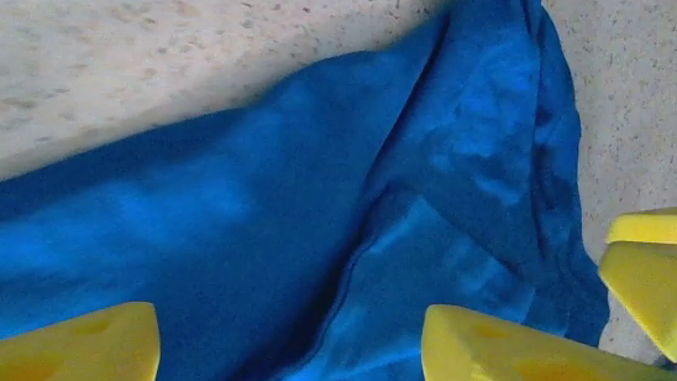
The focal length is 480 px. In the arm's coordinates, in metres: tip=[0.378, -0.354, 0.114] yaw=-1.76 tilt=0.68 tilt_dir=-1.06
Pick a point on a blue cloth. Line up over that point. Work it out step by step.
Blue cloth: pixel (292, 226)
Where the gripper would land: (165, 241)
Error right in the image ≈ 0.047 m
Error up in the image ≈ 0.001 m
Image right, in the arm's axes = (cos(yaw), sin(yaw)) = (cos(-1.76), sin(-1.76)) = (-0.188, -0.982)
Image up, in the arm's axes = (-sin(yaw), cos(yaw)) = (0.982, -0.188)
Move = error right * image right + error up * image up = 0.047 * (-0.188, -0.982) + 0.001 * (0.982, -0.188) = (-0.008, -0.046) m
Target = tip + move = (0.378, -0.354) + (-0.008, -0.046) = (0.370, -0.400) m
Distance to move = sqrt((-0.008)^2 + (-0.046)^2) = 0.047 m
Lined up before moving (within 0.02 m)? 0.047 >= 0.02, so no
